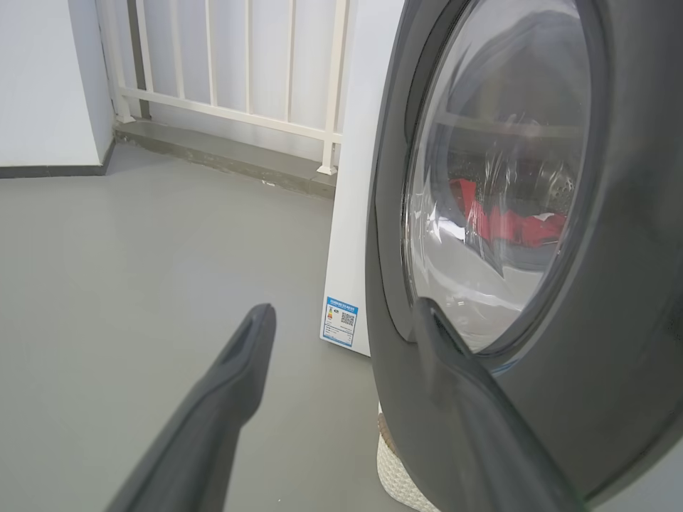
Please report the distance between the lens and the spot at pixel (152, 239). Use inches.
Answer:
38.5 inches
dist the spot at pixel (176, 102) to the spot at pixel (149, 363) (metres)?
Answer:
1.147 metres
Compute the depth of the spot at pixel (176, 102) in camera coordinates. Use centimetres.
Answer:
137.8 centimetres
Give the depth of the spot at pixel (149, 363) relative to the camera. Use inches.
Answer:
24.6 inches
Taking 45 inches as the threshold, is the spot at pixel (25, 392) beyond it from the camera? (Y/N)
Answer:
N
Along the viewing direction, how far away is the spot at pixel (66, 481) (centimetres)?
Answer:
44.9 centimetres
